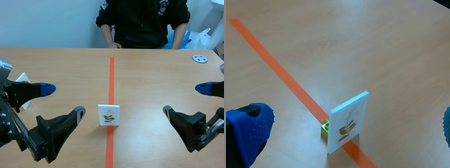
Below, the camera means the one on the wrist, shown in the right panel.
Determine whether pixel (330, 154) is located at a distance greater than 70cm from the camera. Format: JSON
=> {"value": false}
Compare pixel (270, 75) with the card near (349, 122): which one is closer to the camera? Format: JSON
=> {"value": "card near (349, 122)"}
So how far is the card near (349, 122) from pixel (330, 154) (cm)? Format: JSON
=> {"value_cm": 5.8}
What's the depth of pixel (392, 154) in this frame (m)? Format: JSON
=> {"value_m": 0.316}
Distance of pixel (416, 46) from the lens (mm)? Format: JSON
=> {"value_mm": 522}
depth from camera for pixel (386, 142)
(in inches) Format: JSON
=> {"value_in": 12.9}
